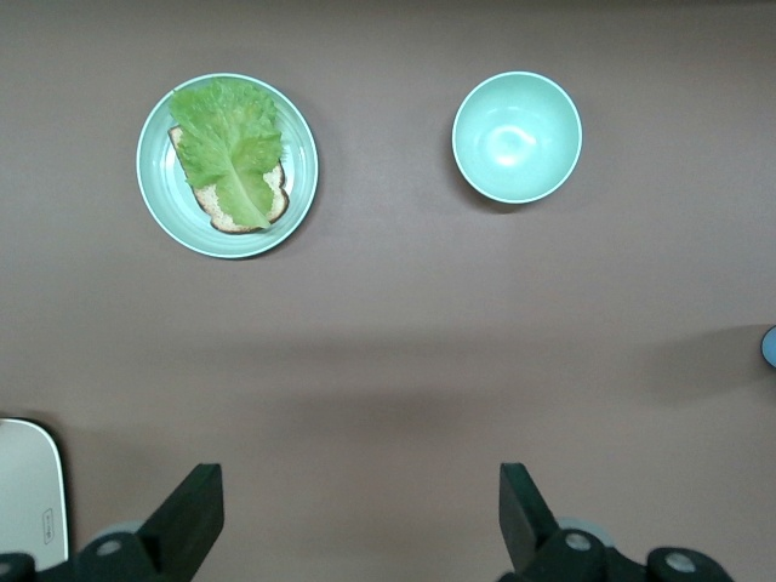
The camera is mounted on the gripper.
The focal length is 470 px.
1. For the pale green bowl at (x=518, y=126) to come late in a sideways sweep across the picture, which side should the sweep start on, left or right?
left
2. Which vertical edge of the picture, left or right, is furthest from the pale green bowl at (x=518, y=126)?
left
